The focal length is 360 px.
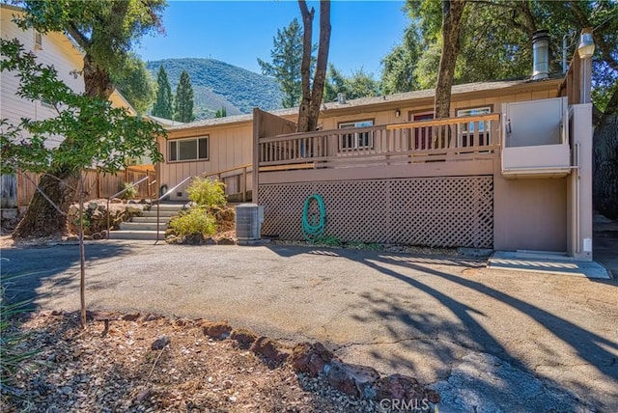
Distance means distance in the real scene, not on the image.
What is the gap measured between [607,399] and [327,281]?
290cm

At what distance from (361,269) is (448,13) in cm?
706

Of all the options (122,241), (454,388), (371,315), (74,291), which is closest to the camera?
(454,388)

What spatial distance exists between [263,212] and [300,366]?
6.27m

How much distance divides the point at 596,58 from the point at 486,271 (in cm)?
1427

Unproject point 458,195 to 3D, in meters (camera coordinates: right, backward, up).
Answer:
(2.85, -6.82, 0.21)

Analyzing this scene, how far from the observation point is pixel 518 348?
8.36 feet

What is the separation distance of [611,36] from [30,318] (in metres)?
18.0

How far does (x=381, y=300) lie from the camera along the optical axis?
12.0ft

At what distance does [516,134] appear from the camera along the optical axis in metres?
6.61

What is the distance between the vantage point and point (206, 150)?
1403 centimetres

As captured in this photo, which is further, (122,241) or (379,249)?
(122,241)

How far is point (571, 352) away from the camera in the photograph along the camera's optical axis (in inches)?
98.3

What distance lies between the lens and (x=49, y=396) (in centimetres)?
206

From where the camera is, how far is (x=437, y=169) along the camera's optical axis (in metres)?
6.98

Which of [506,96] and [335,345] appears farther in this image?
[506,96]

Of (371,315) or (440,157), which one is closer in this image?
(371,315)

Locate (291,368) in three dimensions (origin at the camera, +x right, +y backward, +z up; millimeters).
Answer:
(-114, -2279, -1030)

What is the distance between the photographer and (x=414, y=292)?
3.94 metres

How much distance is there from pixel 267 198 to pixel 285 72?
29775mm

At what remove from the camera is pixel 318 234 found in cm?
807

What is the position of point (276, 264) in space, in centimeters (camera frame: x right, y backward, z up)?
(-50, -550, -90)

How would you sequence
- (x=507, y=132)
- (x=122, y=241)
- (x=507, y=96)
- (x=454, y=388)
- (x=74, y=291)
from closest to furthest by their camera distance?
(x=454, y=388)
(x=74, y=291)
(x=507, y=132)
(x=122, y=241)
(x=507, y=96)
